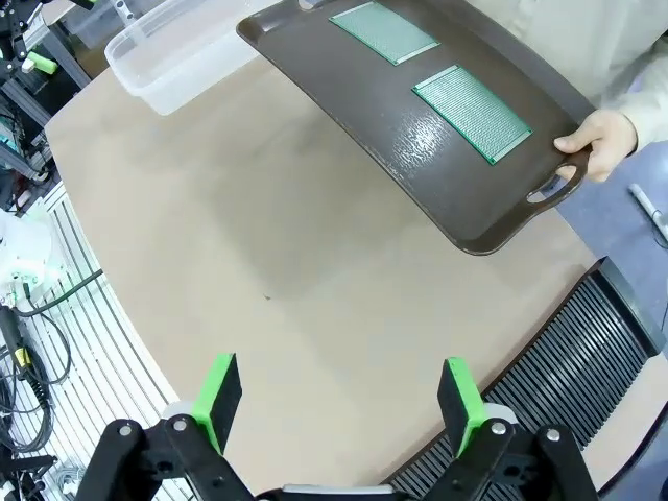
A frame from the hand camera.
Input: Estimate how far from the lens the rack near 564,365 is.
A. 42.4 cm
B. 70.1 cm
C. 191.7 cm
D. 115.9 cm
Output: A
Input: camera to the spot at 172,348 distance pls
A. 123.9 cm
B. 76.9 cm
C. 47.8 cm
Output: C
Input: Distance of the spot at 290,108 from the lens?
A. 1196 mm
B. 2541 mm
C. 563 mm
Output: C
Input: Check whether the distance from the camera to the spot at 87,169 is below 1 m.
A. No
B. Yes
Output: B
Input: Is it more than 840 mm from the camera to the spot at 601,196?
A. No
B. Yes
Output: B
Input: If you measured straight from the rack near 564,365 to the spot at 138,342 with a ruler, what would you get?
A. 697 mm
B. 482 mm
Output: A
